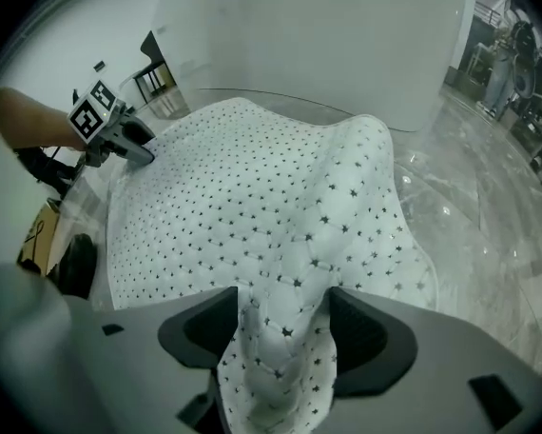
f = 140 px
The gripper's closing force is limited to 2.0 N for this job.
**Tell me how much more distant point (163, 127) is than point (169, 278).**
9.8in

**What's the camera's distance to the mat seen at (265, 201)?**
5.8in

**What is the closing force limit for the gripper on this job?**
The closing force limit is 2.0 N.

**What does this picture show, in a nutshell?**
Two grippers are holding a patterned white cloth spread out between them in a room with a glossy floor.

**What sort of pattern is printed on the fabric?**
Small dark stars

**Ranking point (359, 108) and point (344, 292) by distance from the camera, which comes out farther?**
Point (359, 108)

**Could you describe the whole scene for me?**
A white cloth with small dark markings is stretched out above a shiny floor, held by a gripper in the foreground and another at its far left corner. An arm reaches in from the left beside the far gripper. Pale walls, a dark chair and a person standing at the upper right can be seen in the background.

